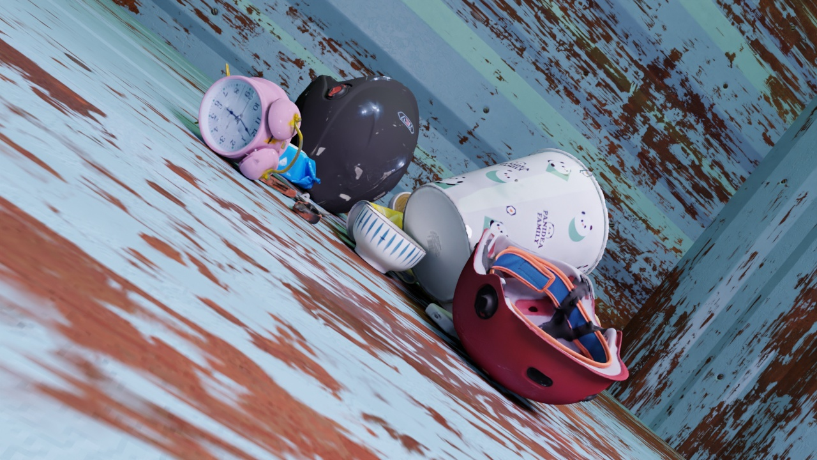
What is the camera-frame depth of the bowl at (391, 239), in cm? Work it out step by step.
Edge pixels: (349, 212), (412, 267)
Actual size across the view ≈ 12.4 cm
Size in pixels = sqrt((412 - 349)^2 + (267 - 212)^2) = 84 px
Focal length ≈ 590 px
Distance from the camera = focal length * actual size / size in pixels = 590 * 12.4 / 84 = 87.1 cm
